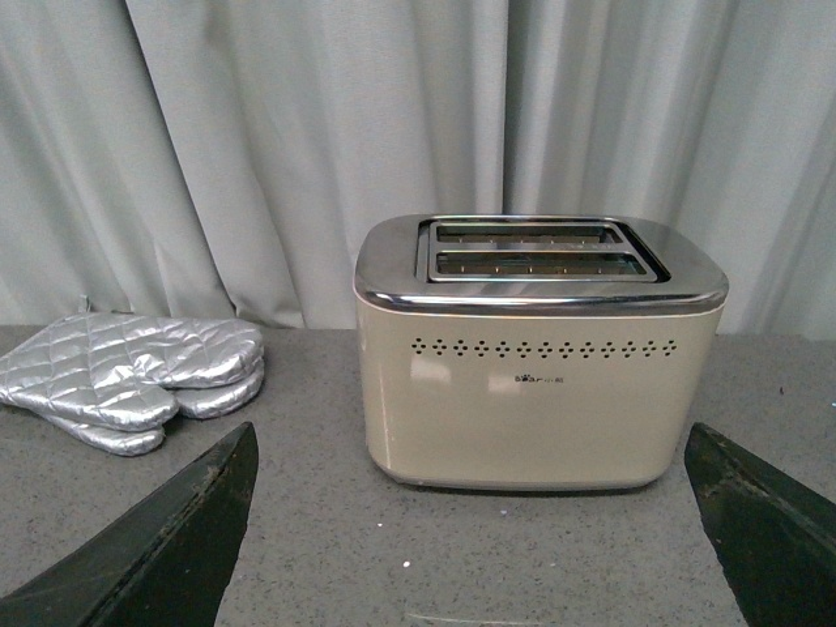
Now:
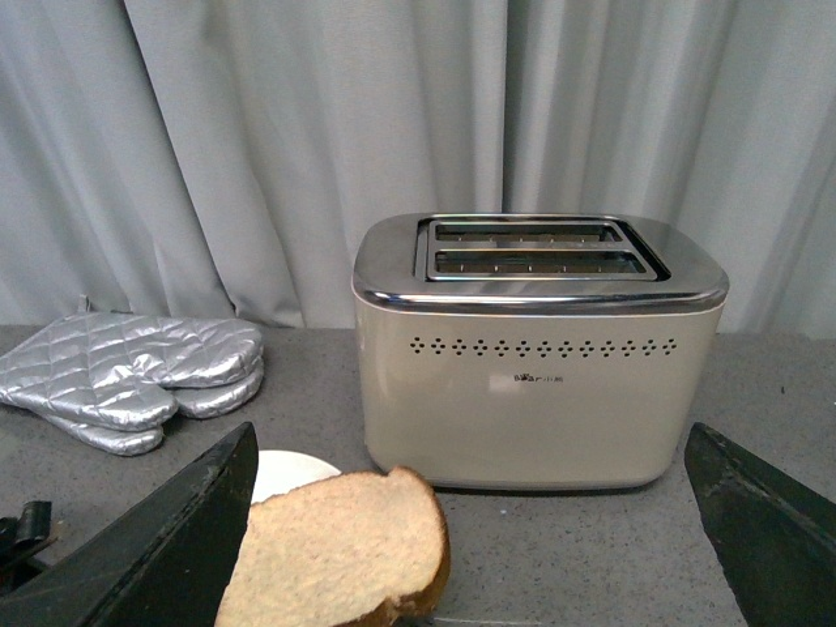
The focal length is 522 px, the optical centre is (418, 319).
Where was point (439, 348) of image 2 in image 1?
[440, 348]
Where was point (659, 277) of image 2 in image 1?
[659, 279]
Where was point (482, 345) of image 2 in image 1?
[483, 346]
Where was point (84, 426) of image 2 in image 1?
[85, 426]
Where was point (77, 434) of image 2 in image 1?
[78, 434]
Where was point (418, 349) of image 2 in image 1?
[420, 350]
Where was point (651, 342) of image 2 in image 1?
[651, 344]
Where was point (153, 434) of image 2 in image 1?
[154, 434]
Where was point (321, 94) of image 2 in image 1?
[322, 95]
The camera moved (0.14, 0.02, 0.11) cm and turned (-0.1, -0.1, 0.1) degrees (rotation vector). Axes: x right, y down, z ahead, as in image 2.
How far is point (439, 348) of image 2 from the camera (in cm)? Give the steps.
Match in image 1: (440, 348)
Lens distortion: small
Corrected for the turn = (440, 348) rotated by (0.1, 0.1, -0.1) degrees = (441, 347)
Disparity in x = 441 - 439 = 2 px, too small to triangulate
Depth ≈ 33.3 cm
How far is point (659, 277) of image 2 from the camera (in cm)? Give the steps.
Match in image 1: (659, 279)
Lens distortion: small
Corrected for the turn = (659, 279) rotated by (0.1, 0.1, -0.1) degrees = (660, 278)
Disparity in x = 660 - 659 = 1 px, too small to triangulate
Depth ≈ 34.2 cm
